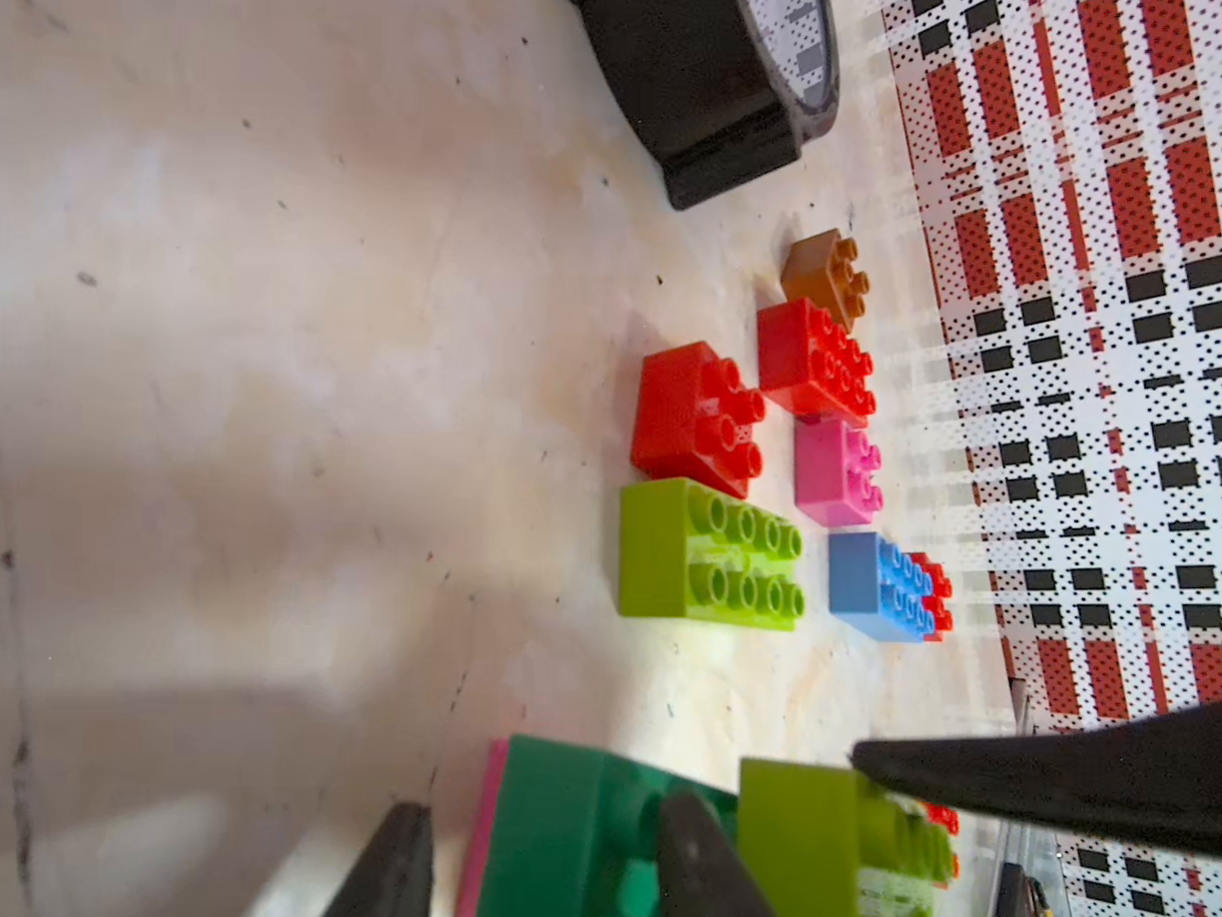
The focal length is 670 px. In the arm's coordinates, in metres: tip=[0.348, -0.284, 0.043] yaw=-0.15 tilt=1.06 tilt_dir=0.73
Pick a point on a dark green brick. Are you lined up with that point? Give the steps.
Dark green brick: at (556, 898)
Where the gripper would land, going straight down: (539, 833)
Offset right in the image ≈ 0.001 m
Offset up in the image ≈ -0.007 m
Image right, in the arm's axes = (cos(yaw), sin(yaw)) = (cos(-0.15), sin(-0.15)) = (0.989, -0.149)
Image up, in the arm's axes = (-sin(yaw), cos(yaw)) = (0.149, 0.989)
Move = offset right · image right + offset up · image up = 0.001 · (0.989, -0.149) + (-0.007) · (0.149, 0.989) = (0.000, -0.007) m
Target = tip + move = (0.348, -0.284) + (0.000, -0.007) = (0.348, -0.291) m
Length of the move = √(0.000² + (-0.007)²) = 0.007 m
Lined up (within 0.02 m)? 0.007 < 0.02, so yes
